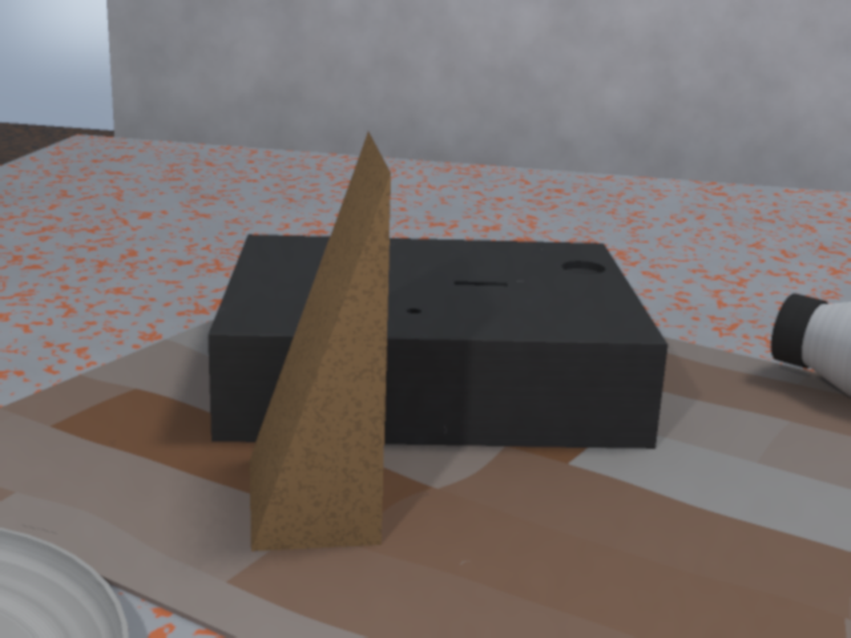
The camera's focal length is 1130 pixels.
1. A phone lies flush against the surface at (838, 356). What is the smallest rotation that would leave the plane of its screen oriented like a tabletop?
89°
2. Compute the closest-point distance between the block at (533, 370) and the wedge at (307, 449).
0.9 cm
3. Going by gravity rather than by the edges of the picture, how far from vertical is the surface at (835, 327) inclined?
34°
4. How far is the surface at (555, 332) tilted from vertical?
90°
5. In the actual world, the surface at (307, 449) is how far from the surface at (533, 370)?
10.4 cm
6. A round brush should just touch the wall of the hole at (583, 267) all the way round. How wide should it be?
1.9 cm
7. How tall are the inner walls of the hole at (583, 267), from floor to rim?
0.4 cm
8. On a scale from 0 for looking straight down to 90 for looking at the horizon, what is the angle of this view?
70°
